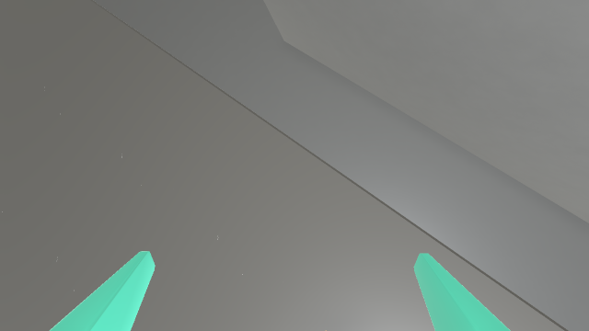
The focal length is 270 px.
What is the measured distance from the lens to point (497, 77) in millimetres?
567

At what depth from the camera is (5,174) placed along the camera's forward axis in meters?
0.39

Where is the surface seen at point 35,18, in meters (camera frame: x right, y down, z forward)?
(-0.385, -0.218, 0.394)

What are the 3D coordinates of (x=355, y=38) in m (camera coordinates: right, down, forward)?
(0.185, -0.384, 0.800)

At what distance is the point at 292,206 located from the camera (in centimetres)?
29.0

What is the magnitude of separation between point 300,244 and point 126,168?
9.59 inches

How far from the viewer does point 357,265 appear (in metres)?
0.27

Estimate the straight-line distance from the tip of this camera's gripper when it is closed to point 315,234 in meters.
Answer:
0.19

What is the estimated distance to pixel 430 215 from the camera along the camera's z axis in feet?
3.54

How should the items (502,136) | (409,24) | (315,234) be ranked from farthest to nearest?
(502,136) → (409,24) → (315,234)

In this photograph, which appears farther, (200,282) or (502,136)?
(502,136)

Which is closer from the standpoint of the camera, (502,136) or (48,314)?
(48,314)

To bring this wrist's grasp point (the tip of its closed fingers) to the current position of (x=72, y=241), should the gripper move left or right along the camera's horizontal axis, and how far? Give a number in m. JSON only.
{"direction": "left", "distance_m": 0.294}

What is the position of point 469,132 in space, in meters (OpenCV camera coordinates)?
(0.594, -0.111, 0.899)

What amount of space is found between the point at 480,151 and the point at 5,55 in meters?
1.27

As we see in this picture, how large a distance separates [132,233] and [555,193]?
1239mm

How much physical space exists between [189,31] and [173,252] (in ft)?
4.57

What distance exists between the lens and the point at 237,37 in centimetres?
131.9

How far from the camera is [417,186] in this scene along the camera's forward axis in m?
1.09

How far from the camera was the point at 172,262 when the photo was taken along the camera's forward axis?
1.048 ft

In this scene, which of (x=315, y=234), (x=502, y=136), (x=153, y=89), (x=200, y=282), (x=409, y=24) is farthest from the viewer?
(x=502, y=136)

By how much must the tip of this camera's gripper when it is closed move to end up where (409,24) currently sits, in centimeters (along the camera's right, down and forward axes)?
(25.9, -34.9, 48.9)

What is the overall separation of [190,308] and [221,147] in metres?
0.19

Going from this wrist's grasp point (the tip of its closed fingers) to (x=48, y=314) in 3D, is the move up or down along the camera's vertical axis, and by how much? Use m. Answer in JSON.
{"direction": "down", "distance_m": 0.166}

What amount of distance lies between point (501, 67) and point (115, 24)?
68.1 centimetres

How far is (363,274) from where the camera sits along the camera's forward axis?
27.0 centimetres

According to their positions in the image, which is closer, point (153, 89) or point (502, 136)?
point (153, 89)
